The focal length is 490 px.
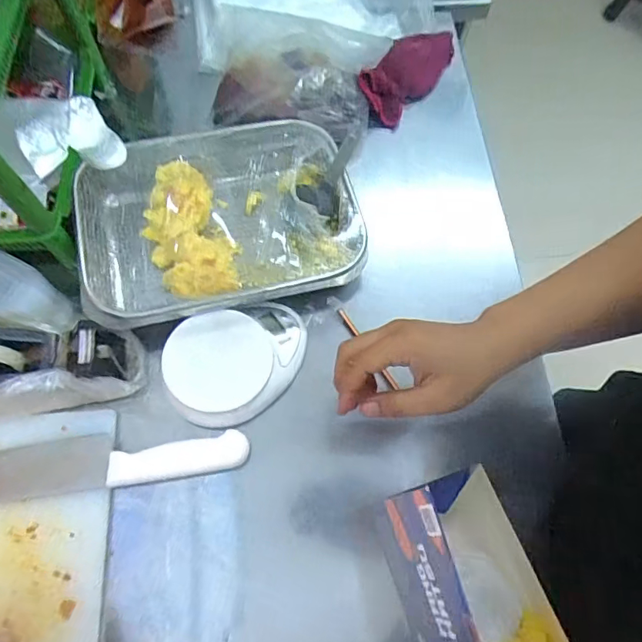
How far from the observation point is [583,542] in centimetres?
47.2

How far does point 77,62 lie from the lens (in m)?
0.609

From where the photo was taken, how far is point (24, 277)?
518 millimetres

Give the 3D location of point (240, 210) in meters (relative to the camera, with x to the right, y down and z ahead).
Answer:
(-0.096, -0.132, 0.588)

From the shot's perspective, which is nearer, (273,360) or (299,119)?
(273,360)

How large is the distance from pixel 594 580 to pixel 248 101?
0.643 m

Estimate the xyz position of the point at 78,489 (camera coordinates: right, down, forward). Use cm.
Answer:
(-22.6, 15.7, 45.9)

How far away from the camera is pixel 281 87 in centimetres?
60.2

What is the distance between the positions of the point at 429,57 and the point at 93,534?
707 millimetres

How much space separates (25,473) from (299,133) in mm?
456

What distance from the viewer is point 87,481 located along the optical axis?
0.463m

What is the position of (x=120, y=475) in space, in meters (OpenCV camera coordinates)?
(-0.188, 0.145, 0.462)

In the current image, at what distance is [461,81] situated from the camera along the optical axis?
2.365 feet

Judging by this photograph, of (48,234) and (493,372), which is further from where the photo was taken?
(48,234)

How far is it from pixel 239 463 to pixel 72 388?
0.565 feet

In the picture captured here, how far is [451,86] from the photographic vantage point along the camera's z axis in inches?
27.93

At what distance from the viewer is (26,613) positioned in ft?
1.361

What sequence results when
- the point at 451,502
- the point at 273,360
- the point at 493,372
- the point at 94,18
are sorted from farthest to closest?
the point at 94,18, the point at 273,360, the point at 451,502, the point at 493,372

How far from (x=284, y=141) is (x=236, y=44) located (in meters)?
0.187

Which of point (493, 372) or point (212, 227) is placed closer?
point (493, 372)

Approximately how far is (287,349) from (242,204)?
0.631 feet

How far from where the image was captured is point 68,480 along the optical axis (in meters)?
0.462

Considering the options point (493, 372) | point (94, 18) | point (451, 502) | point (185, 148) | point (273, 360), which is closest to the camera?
point (493, 372)
